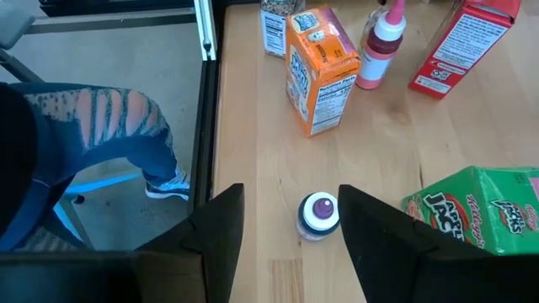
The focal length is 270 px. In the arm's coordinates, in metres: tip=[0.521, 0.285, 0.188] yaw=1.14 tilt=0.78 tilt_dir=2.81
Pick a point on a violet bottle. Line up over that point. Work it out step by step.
Violet bottle: at (320, 214)
Where the gripper would land: (297, 241)
Error right in the image ≈ 0.017 m
Error up in the image ≈ 0.010 m
Image right, in the arm's axes = (cos(yaw), sin(yaw)) = (cos(1.14), sin(1.14)) = (0.418, 0.909)
Image up, in the arm's axes = (-sin(yaw), cos(yaw)) = (-0.909, 0.418)
Move = error right × image right + error up × image up = 0.017 × (0.418, 0.909) + 0.010 × (-0.909, 0.418) = (-0.002, 0.020) m
New position = tip + move = (0.521, 0.285) + (-0.002, 0.020) = (0.519, 0.305) m
Distance to move = √((-0.002)² + 0.020²) = 0.02010 m
Lined up before moving (within 0.02 m)? 0.02010 ≥ 0.02, so no
